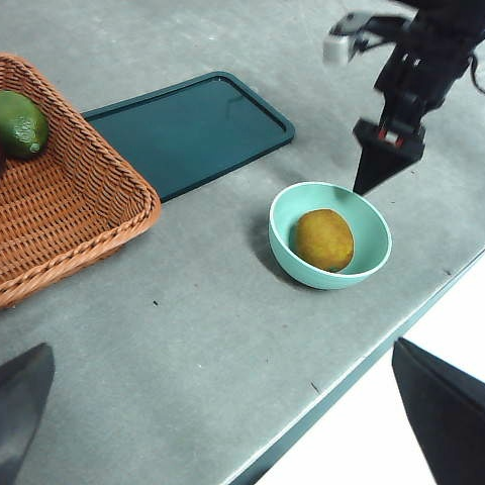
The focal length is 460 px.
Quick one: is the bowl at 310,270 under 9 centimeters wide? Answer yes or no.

no

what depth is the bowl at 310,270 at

About 42.0 centimeters.

